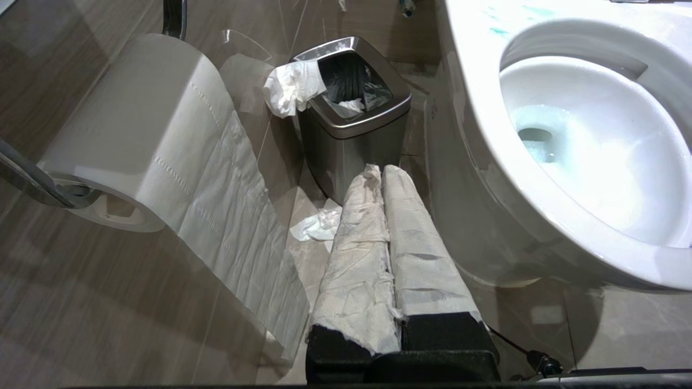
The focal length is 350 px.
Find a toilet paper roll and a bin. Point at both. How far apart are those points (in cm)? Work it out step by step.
Toilet paper roll: pixel (150, 145), depth ~ 17.5 cm
Bin: pixel (352, 139), depth ~ 60.4 cm
Difference across the image ~ 13.1 cm
Depth difference = 60.4 - 17.5 = 42.9 cm
Straight-line distance = sqrt(difference across the image**2 + depth difference**2) = sqrt(13.1**2 + 42.9**2) = 44.9 cm
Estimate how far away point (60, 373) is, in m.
0.23
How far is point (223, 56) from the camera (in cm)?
41.4
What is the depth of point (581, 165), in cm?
58.3
